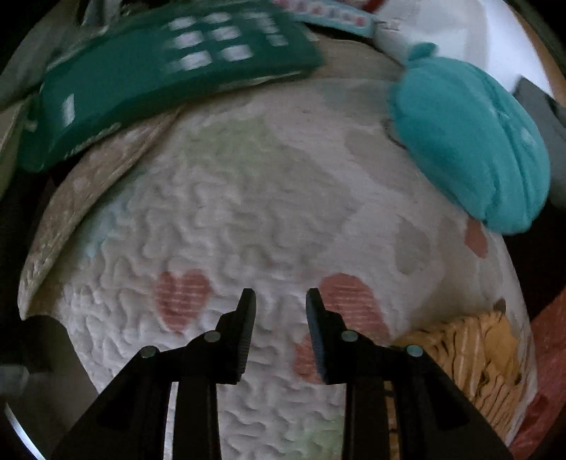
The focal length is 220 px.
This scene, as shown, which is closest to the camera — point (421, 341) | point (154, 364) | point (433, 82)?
point (154, 364)

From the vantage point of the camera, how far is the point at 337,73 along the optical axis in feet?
0.82

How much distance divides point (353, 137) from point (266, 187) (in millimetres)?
147

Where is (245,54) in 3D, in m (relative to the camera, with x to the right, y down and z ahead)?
(-0.035, -0.179, 0.155)

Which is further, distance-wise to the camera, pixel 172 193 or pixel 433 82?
pixel 433 82

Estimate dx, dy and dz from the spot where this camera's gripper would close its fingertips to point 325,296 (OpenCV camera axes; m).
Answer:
(0.036, 0.012, 0.039)

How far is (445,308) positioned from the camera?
20.3 centimetres

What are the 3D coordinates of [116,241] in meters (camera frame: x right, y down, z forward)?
(-0.132, 0.003, 0.139)

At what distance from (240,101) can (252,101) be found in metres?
0.01

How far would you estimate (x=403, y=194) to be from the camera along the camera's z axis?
239 millimetres

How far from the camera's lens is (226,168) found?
0.589 feet

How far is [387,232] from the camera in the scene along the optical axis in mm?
211

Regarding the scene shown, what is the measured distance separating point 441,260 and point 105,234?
36.5 centimetres

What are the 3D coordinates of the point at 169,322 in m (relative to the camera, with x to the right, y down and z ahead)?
(-0.079, 0.060, 0.132)

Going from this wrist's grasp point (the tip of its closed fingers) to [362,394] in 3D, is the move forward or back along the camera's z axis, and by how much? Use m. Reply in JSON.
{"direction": "back", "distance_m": 0.081}

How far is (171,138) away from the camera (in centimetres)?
17.4

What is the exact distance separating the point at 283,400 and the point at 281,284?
0.09 metres

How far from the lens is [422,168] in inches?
10.50

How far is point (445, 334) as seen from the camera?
0.15 metres

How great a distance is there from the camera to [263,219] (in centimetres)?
17.5

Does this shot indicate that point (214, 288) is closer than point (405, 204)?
Yes

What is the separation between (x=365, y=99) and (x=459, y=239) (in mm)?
265

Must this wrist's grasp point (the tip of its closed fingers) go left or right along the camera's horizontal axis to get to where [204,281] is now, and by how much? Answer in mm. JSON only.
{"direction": "left", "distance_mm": 55}

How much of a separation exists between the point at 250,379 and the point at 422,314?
0.19 meters

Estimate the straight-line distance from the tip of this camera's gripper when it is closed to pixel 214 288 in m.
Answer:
0.05

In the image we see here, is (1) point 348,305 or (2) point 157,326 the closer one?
(2) point 157,326

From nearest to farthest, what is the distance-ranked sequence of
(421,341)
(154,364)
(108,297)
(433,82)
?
1. (154,364)
2. (108,297)
3. (421,341)
4. (433,82)
